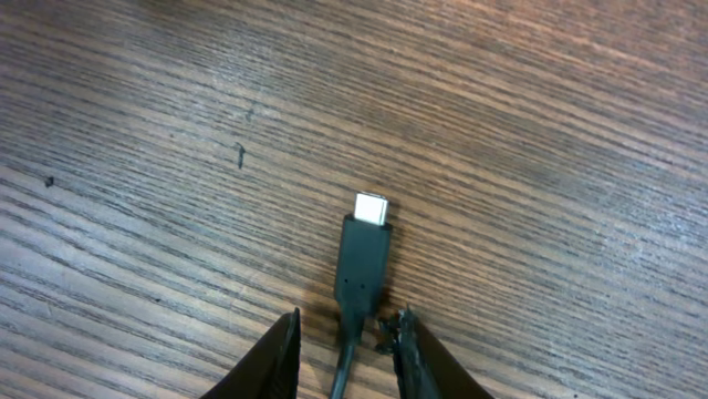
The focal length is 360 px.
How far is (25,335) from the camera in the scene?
0.112 m

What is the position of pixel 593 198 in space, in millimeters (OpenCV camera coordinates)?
(58, 0, 85)

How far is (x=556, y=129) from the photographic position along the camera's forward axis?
0.271ft

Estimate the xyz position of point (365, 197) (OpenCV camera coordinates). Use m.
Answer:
(0.004, 0.000, 0.088)

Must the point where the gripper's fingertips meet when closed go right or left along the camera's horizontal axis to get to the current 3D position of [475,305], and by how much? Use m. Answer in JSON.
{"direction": "right", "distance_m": 0.033}

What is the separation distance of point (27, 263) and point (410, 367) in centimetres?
11.4

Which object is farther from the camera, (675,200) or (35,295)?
(35,295)

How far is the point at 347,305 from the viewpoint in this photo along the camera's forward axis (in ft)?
0.302

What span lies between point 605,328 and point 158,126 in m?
0.127

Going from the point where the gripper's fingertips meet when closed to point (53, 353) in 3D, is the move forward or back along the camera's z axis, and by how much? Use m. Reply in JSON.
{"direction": "forward", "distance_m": 0.018}

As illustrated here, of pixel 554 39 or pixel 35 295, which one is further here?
pixel 35 295

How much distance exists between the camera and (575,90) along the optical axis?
0.263 feet

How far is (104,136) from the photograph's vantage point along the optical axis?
9.4 centimetres

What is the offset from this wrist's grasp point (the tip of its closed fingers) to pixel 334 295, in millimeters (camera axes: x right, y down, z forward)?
(-4, -9, 0)

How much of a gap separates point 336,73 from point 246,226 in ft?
0.150

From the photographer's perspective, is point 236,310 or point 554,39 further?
point 236,310

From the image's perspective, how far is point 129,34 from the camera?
8.7 cm

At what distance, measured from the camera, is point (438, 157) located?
8.7 centimetres

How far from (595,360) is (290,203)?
9.1cm

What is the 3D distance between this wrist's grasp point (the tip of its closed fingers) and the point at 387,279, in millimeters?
17

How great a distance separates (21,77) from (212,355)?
0.299ft

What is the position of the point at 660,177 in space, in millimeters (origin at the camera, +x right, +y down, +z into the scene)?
(72, -5, 83)

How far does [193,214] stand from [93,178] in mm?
29

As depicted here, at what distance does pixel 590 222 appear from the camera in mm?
87

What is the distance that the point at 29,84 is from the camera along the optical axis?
9.3cm
